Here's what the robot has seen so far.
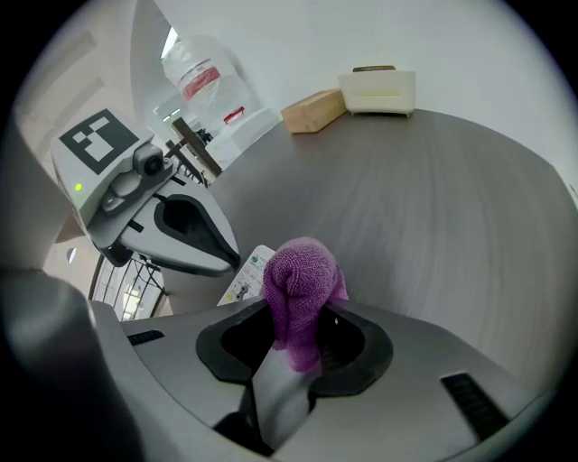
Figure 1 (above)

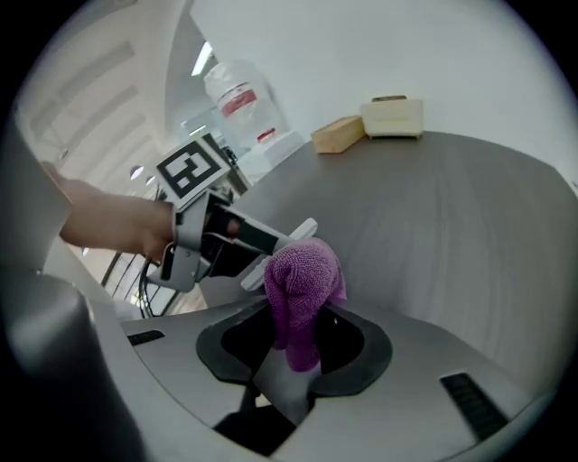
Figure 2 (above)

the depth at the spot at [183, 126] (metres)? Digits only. 2.417
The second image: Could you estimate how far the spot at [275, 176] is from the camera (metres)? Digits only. 0.499
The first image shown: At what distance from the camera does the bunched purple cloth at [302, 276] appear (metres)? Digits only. 0.078
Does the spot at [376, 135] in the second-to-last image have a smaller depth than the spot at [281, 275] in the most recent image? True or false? false
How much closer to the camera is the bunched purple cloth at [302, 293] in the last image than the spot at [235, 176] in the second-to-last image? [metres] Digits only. 0.292
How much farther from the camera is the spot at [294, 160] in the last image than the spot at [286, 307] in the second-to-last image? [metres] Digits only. 0.456
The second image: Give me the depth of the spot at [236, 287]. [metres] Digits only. 0.214
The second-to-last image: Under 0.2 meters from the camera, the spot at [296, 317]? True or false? true
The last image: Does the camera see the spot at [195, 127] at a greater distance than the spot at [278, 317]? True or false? true
